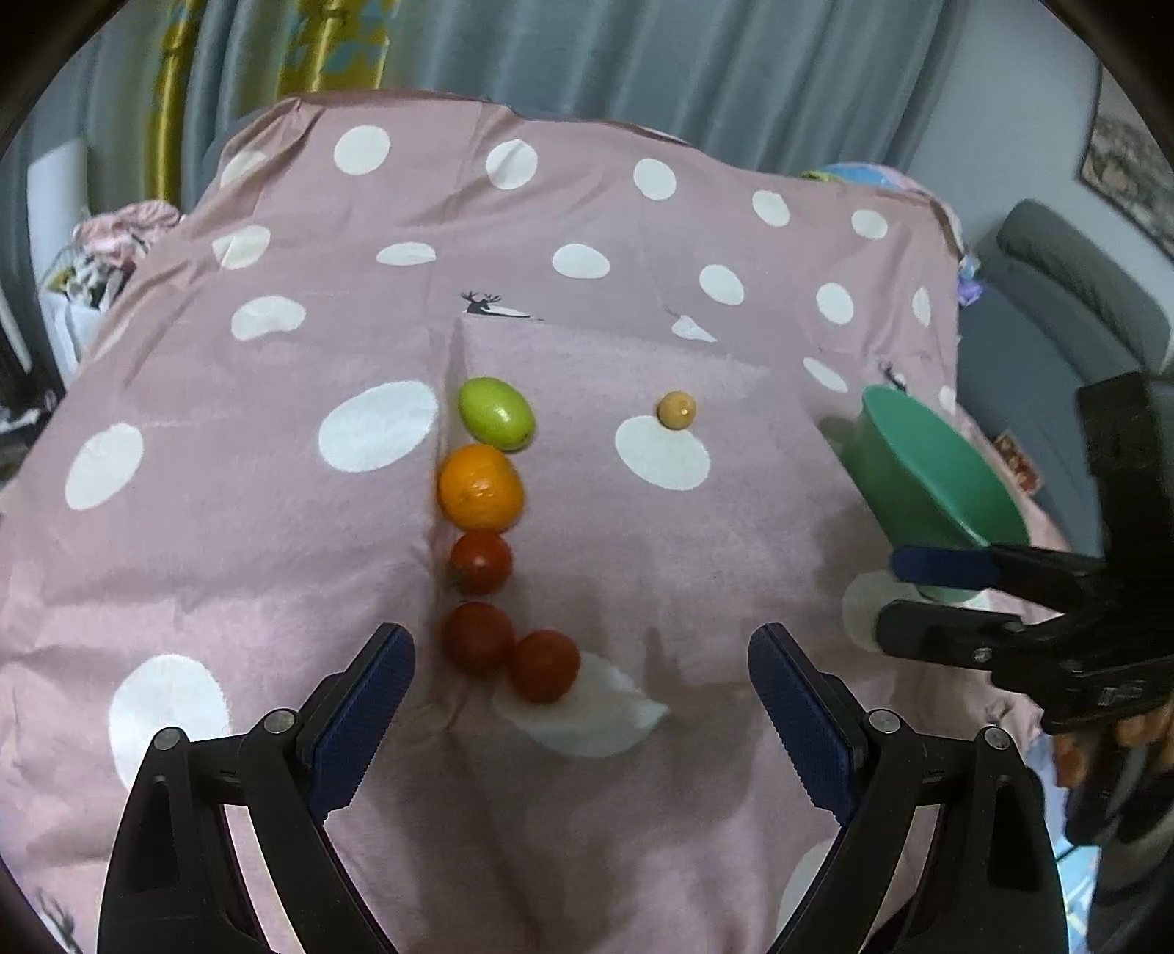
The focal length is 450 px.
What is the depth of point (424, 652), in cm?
14.7
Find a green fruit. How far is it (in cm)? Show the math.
Pixel: (495, 412)
Edge pixels: (458, 397), (534, 429)
Size in pixels = √((534 − 458)² + (429 − 397)²) = 82 px
True size ≈ 4.8 cm
Distance = focal length × true size ÷ size in pixels = 450 × 4.8 ÷ 82 = 26.3 cm
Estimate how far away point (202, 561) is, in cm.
15.5
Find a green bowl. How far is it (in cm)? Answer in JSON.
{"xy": [931, 492], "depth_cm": 22.5}
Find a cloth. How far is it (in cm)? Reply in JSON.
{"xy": [221, 514], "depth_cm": 17.3}
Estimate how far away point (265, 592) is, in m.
0.150
